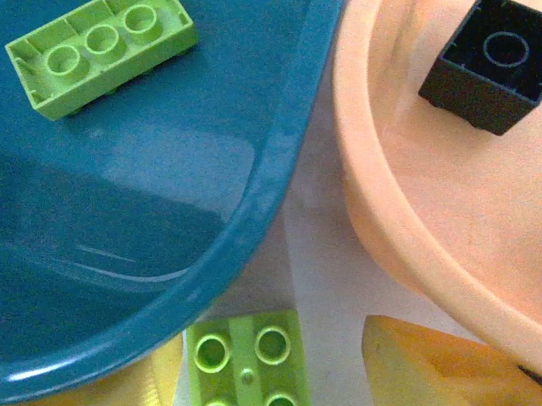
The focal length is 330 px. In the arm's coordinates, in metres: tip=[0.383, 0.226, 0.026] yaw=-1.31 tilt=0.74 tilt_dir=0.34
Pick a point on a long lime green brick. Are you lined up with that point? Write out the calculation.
Long lime green brick: pixel (246, 359)
Going straight down, the gripper lands at: (276, 328)
Gap right in the image ≈ -0.010 m
Gap up in the image ≈ -0.010 m
Image right, in the arm's axes = (cos(yaw), sin(yaw)) = (cos(-1.31), sin(-1.31)) = (0.258, -0.966)
Image up, in the arm's axes = (-sin(yaw), cos(yaw)) = (0.966, 0.258)
Move = gap right * image right + gap up * image up = -0.010 * (0.258, -0.966) + (-0.010) * (0.966, 0.258) = (-0.012, 0.007) m
New position = tip + move = (0.383, 0.226) + (-0.012, 0.007) = (0.371, 0.233) m
Length of the move = sqrt((-0.012)^2 + 0.007^2) = 0.014 m
Lined up (within 0.02 m)? 0.014 < 0.02, so yes
